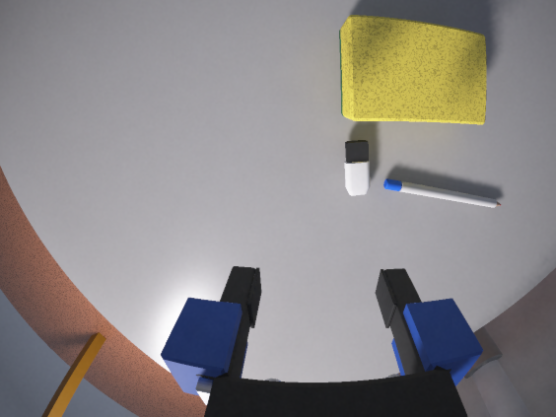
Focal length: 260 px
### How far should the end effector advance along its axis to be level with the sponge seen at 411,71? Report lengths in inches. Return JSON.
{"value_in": 2.6}

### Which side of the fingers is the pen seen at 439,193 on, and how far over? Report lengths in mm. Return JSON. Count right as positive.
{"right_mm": 112}

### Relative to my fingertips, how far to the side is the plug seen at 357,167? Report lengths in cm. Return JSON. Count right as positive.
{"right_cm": 3.3}

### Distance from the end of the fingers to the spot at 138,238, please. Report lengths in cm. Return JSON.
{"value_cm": 20.9}

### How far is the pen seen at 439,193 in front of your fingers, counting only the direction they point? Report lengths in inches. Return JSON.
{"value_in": 3.8}

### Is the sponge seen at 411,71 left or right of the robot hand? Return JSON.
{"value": "right"}

